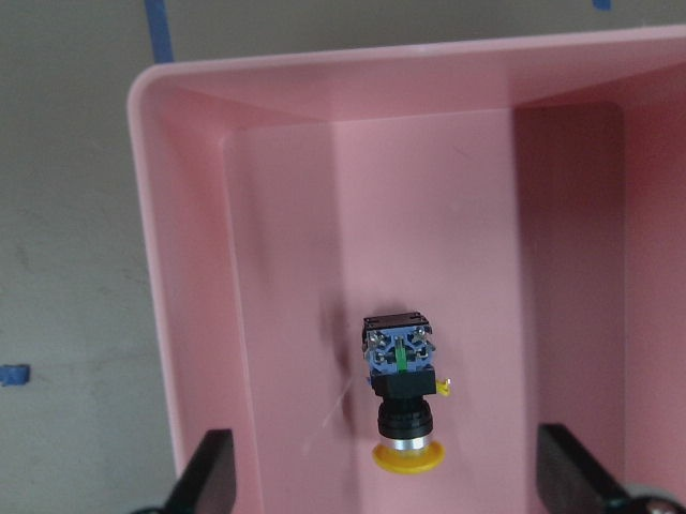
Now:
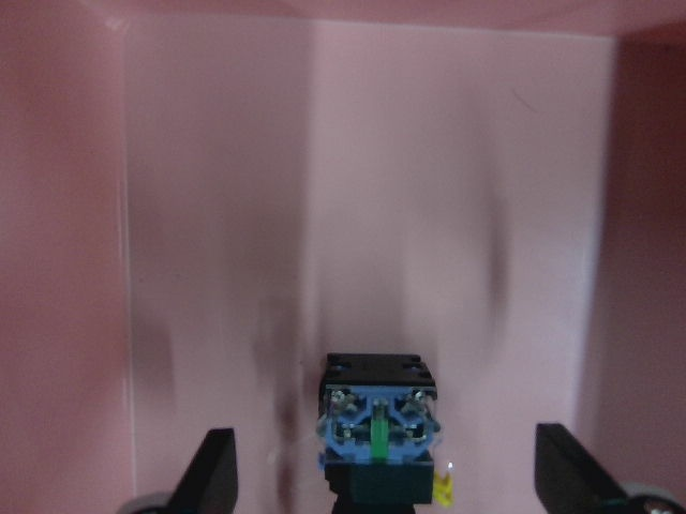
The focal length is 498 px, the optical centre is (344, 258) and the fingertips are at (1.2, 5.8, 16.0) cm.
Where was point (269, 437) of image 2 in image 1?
[334, 377]
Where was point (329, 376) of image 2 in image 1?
[367, 327]
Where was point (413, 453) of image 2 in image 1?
[421, 365]
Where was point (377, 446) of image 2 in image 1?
[400, 362]
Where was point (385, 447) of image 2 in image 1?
[405, 363]
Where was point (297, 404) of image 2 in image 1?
[349, 352]
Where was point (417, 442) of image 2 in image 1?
[423, 358]
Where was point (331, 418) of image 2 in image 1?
[372, 350]
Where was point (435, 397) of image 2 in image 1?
[431, 332]
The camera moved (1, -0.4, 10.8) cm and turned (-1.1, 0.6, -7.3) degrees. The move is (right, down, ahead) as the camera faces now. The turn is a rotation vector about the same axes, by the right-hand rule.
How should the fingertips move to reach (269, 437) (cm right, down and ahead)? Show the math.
Same point in image 1: (334, 377)
Lens distortion: small
Corrected for the turn = (334, 377) rotated by (1.1, -0.6, 7.3) degrees = (314, 364)
Disparity in y = 364 - 437 = -73 px
Pixels from centre = 364 - 258 = 106 px
Depth = (focal length · move down - pixels from centre · move ahead) / disparity = (498 · (-0.4) - 106 · 10.8) / (-73) = (-199.2 - 1144.8) / (-73) = -1344 / (-73) = 18.4 cm
Right of the camera = (x - centre x) · depth / focal length = (269 - 344) · 18.4 / 498 = -2.8 cm
Down from the camera = (y - centre y) · depth / focal length = (437 - 258) · 18.4 / 498 = 6.6 cm
From the fingertips = (right, down, depth) - fingertips = (-2.8, 6.6, 18.4) - (1.2, 5.8, 16.0) = (-4.0, 0.8, 2.4) cm
Between the fingers? no
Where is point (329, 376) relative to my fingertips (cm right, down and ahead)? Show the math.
Same point in image 1: (367, 327)
Lens distortion: small
Corrected for the turn = (367, 327) rotated by (1.1, -0.6, 7.3) degrees = (353, 319)
Disparity in y = 319 - 376 = -57 px
Pixels from centre = 319 - 258 = 61 px
Depth = (focal length · move down - pixels from centre · move ahead) / disparity = (498 · (-0.4) - 61 · 10.8) / (-57) = (-199.2 - 658.8) / (-57) = -858 / (-57) = 15.1 cm
Right of the camera = (x - centre x) · depth / focal length = (329 - 344) · 15.1 / 498 = -0.5 cm
Down from the camera = (y - centre y) · depth / focal length = (376 - 258) · 15.1 / 498 = 3.6 cm
From the fingertips = (right, down, depth) - fingertips = (-0.5, 3.6, 15.1) - (1.2, 5.8, 16.0) = (-1.7, -2.2, -0.9) cm
Between the fingers? no
